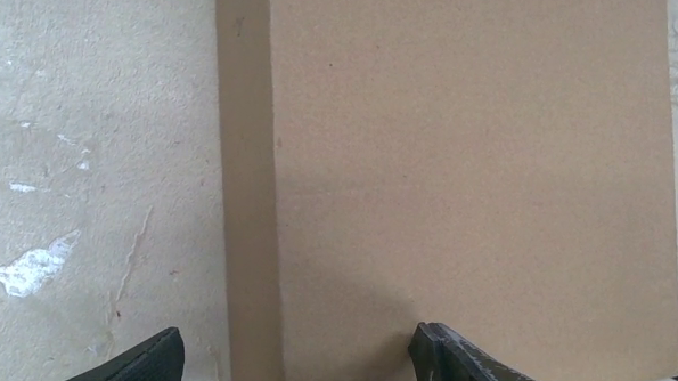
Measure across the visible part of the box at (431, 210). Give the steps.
Physical span: about 18.7 cm
Endpoints: (225, 219), (674, 200)
Span in the image = sqrt((674 - 225)^2 + (219 - 200)^2) = 449 px
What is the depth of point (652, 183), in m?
0.20
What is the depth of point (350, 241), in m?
0.14
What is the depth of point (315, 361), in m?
0.14
